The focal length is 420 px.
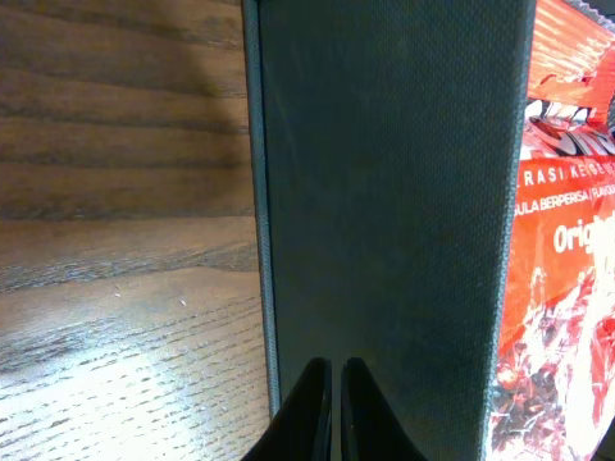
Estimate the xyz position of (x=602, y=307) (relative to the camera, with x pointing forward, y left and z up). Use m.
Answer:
(0.116, -0.087, -0.023)

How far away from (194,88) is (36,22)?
3.4cm

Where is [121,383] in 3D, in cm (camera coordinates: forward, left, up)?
(11.5, 5.0, -4.1)

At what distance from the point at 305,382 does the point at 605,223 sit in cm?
8.7

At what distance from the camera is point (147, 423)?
122 millimetres

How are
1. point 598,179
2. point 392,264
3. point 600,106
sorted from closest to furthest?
point 392,264, point 598,179, point 600,106

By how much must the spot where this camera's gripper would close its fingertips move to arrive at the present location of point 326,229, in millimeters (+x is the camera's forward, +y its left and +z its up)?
(2, 0, 34)

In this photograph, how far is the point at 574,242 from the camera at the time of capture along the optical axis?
94mm

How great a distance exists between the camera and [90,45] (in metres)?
0.094

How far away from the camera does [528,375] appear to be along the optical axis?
0.097 m

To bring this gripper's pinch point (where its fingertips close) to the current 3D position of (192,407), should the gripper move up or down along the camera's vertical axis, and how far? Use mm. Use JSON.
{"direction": "down", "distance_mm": 20}

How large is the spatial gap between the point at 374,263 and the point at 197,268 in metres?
0.056

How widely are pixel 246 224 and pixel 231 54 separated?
0.154 ft

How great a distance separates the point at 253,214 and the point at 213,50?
0.149ft

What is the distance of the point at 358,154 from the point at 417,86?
0.019m

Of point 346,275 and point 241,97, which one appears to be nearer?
point 346,275

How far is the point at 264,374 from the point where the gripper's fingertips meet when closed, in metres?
0.052

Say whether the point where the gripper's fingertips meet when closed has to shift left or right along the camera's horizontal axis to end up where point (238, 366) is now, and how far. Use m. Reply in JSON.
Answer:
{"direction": "left", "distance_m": 0.027}

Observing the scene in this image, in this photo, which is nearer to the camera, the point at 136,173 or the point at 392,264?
the point at 392,264

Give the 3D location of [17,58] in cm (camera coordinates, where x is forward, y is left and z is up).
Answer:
(8.7, 5.9, 3.5)

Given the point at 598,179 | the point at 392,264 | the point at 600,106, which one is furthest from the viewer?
the point at 600,106

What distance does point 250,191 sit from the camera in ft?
0.403

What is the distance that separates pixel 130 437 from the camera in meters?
0.120

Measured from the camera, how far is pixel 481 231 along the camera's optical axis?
0.215 feet

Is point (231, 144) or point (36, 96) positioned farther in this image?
point (231, 144)

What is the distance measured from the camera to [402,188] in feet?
0.249

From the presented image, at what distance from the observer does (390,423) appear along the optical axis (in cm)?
6.3
